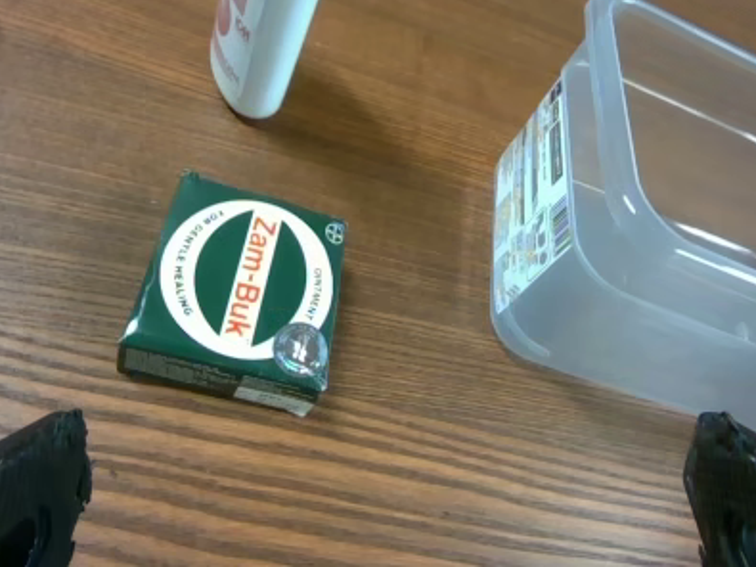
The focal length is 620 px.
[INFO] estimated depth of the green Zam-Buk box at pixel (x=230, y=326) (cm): 18.9
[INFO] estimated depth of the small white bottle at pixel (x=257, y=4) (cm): 22.2
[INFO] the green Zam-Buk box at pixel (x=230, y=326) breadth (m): 0.059
